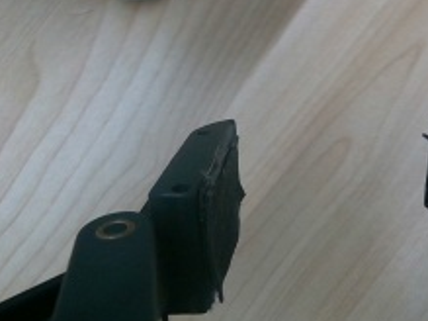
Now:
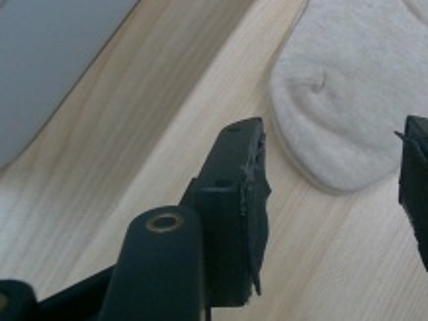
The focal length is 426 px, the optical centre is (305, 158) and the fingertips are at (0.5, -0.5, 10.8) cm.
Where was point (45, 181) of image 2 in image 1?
[204, 17]
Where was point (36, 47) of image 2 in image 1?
out of view
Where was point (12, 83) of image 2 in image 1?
out of view
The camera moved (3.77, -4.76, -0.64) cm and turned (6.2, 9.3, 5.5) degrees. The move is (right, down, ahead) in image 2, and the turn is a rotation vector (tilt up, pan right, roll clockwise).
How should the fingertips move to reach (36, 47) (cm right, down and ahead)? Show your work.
Match in image 1: out of view, so can't triangulate
Depth by eye ≈ 14.3 cm
Right of the camera = (x − centre x) × depth / focal length = (36 − 305) × 14.3 / 426 = -9.0 cm
Down from the camera = (y − centre y) × depth / focal length = (47 − 158) × 14.3 / 426 = -3.7 cm
From the fingertips = (right, down, depth) − fingertips = (-9.0, -3.7, 14.3) − (0.5, -0.5, 10.8) = (-9.5, -3.2, 3.5) cm
If I closed now, would that point be between the fingertips? no
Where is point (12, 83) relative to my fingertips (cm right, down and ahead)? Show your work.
Match in image 1: out of view, so can't triangulate
Depth by eye ≈ 14.3 cm
Right of the camera = (x − centre x) × depth / focal length = (12 − 305) × 14.3 / 426 = -9.8 cm
Down from the camera = (y − centre y) × depth / focal length = (83 − 158) × 14.3 / 426 = -2.5 cm
From the fingertips = (right, down, depth) − fingertips = (-9.8, -2.5, 14.3) − (0.5, -0.5, 10.8) = (-10.3, -2.0, 3.5) cm
If I closed now, would that point be between the fingertips? no
